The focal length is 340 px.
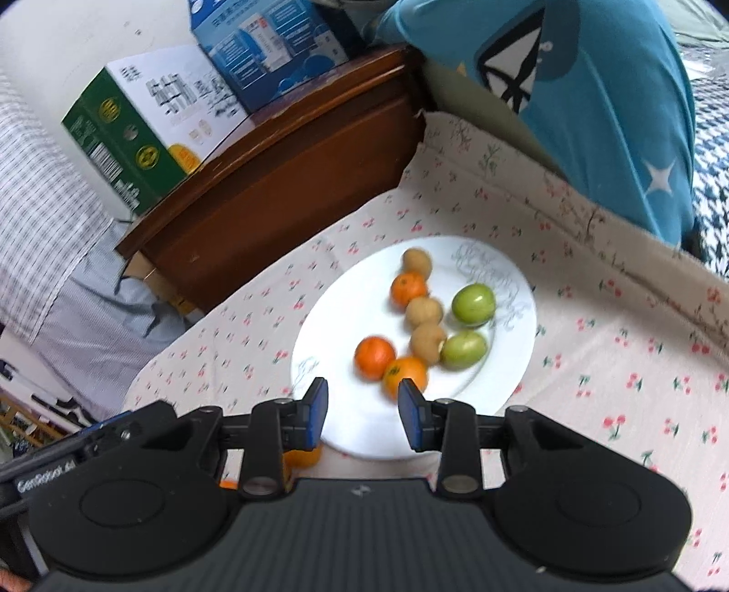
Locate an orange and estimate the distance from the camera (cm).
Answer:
[302, 458], 22.3 cm

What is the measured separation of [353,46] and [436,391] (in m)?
0.548

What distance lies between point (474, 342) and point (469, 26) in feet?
0.754

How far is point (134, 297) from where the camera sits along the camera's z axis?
0.590 metres

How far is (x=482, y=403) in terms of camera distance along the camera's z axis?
0.646 ft

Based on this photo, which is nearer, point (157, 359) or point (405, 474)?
point (405, 474)

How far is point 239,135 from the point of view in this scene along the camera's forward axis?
36.9 centimetres

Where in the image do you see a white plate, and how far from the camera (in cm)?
[328, 336], 30.4 cm

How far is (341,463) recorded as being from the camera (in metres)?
0.227

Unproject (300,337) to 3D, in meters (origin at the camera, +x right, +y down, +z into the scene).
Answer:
(-0.055, 0.029, 0.312)

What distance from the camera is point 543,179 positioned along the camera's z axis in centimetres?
20.6

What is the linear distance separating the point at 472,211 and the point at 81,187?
818mm

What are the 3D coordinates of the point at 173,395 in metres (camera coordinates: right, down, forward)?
(-0.242, 0.115, 0.381)

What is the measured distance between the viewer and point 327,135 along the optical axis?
0.373 m

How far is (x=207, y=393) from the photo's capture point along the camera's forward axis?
0.351 meters

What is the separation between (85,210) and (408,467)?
2.577 feet

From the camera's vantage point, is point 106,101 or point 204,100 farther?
point 204,100

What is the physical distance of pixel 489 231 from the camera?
29.7 cm

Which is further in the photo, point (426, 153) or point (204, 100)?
point (204, 100)
